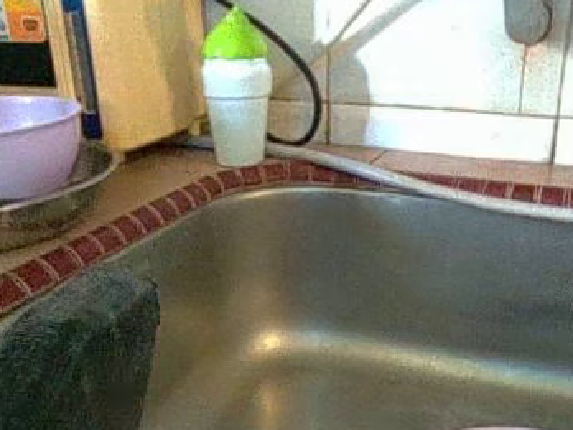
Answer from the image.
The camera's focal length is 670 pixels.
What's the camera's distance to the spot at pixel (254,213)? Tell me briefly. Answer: Depth: 0.490 meters.
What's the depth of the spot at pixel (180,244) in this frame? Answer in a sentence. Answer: Its depth is about 0.440 meters.
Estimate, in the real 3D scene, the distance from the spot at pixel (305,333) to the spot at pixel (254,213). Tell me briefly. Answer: Close to 0.102 meters.
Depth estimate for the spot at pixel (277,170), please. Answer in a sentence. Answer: I'd say 0.506 meters.
